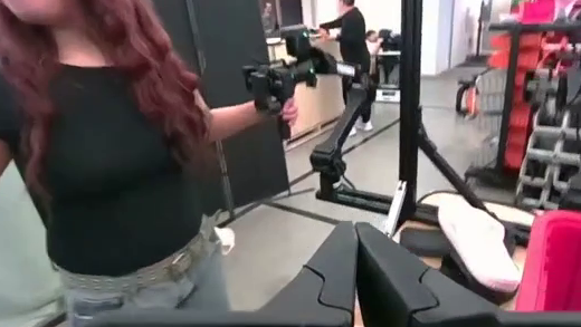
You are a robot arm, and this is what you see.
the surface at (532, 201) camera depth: 2.10 meters
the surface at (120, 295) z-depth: 0.71 meters
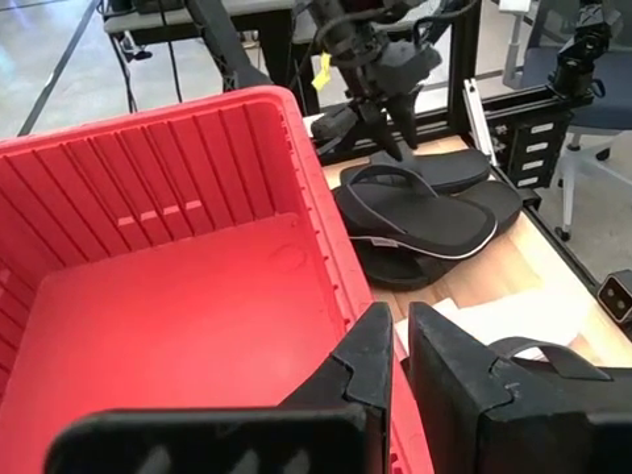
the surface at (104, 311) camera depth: 0.59 meters
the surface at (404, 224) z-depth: 0.50 meters
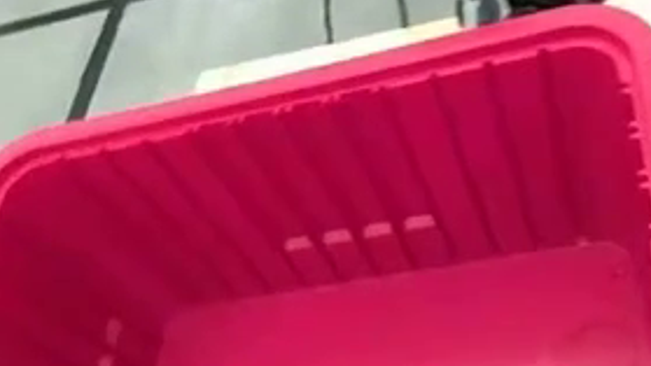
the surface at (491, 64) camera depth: 0.42 meters
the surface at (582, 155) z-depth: 0.46 meters
